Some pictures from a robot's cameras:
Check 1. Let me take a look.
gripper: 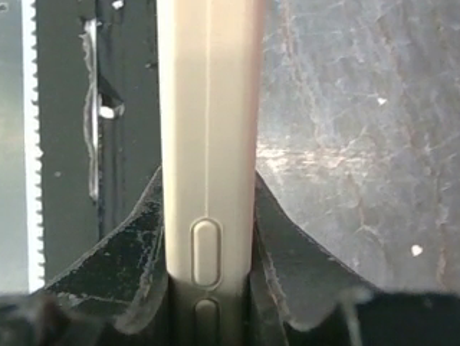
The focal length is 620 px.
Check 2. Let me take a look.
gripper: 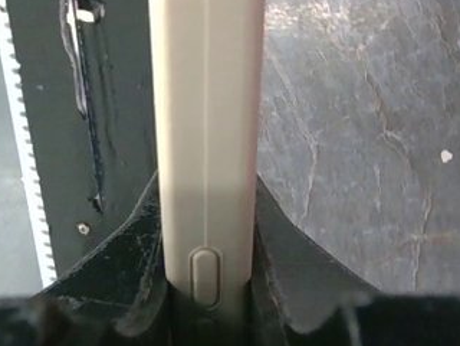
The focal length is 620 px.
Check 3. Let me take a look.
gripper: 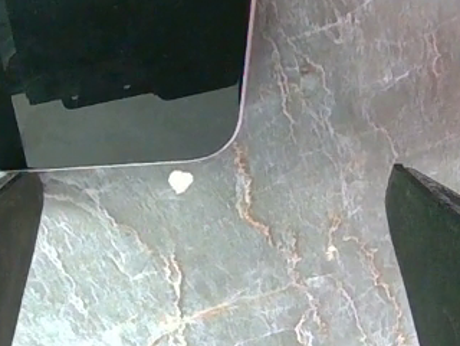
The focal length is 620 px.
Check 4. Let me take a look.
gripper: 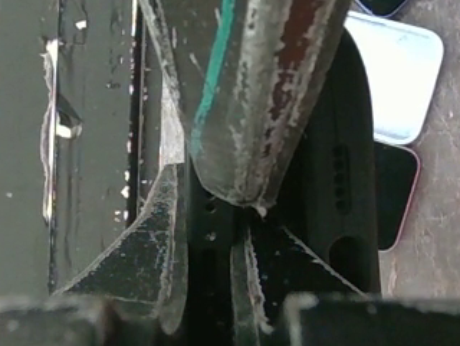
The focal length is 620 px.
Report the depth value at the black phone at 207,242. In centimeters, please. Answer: 9.9
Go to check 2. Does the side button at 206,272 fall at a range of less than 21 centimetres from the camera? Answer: Yes.
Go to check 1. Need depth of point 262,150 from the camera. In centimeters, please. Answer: 42.9
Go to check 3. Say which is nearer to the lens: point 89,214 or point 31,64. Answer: point 31,64
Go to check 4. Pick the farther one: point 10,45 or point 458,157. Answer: point 10,45
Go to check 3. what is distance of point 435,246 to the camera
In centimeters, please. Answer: 11.8
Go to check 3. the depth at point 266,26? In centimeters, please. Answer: 13.8
